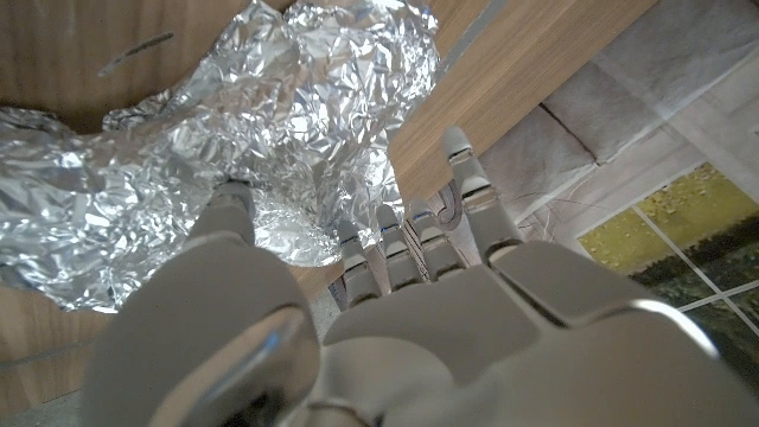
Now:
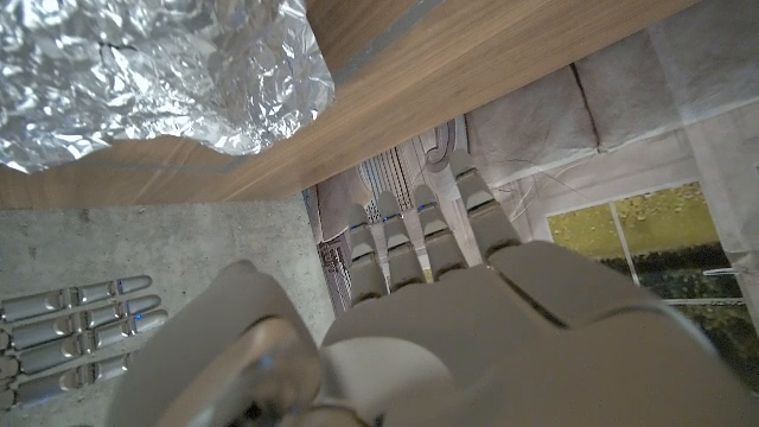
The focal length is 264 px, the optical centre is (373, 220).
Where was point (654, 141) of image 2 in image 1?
[645, 141]
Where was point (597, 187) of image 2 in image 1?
[613, 196]
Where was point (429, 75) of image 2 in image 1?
[424, 153]
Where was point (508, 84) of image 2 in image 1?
[491, 137]
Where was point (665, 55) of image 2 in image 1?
[618, 73]
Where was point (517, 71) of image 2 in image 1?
[496, 125]
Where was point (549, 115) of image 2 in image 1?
[538, 149]
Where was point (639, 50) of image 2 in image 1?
[593, 76]
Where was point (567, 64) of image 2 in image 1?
[536, 105]
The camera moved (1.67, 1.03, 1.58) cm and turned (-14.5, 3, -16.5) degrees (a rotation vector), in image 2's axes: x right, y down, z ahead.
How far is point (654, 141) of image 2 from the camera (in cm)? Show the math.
Same point in image 1: (645, 141)
Lens distortion: small
With the camera's turn undone = (645, 141) rotated by (14.5, -3, 16.5) degrees = (656, 153)
Shift in y = 153 - 141 = 12 px
Pixels from centre = 153 - 220 = -67 px
Depth = (focal length × move down - pixels from centre × move ahead) / shift = (264 × 1.03 - (-67) × 1.58) / 12 = (271.92 - (-105.86)) / 12 = 377.78 / 12 = 31.5 cm
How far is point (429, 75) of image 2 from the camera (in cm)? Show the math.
Same point in image 1: (424, 153)
Lens distortion: small, but non-square pixels can throw off triangulation
Estimated depth ≈ 31.5 cm
